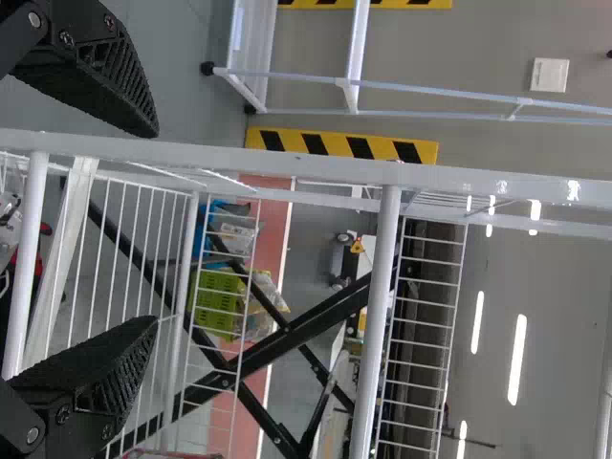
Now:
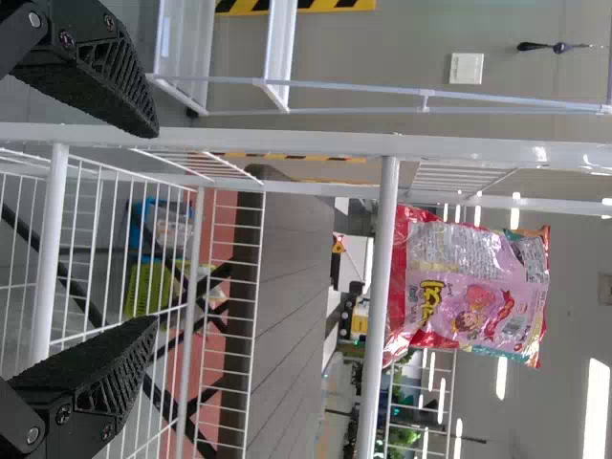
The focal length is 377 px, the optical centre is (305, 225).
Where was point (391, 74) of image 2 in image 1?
[403, 75]
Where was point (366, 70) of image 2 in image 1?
[377, 71]
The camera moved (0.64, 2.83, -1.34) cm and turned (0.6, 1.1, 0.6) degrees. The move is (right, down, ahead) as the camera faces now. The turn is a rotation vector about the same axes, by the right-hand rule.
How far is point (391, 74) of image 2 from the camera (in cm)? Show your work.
Same point in image 1: (403, 75)
Lens distortion: small
Without the rotation = (403, 75) rotated by (-0.6, -1.1, -0.6) degrees = (393, 79)
Shift in y = 79 - 74 = 5 px, too small to triangulate
Estimated depth ≈ 152.2 cm
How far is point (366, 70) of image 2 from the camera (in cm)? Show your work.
Same point in image 1: (377, 71)
Lens distortion: small
Without the rotation = (377, 71) rotated by (-0.6, -1.1, -0.6) degrees = (368, 75)
Shift in y = 75 - 70 = 5 px, too small to triangulate
Estimated depth ≈ 154.7 cm
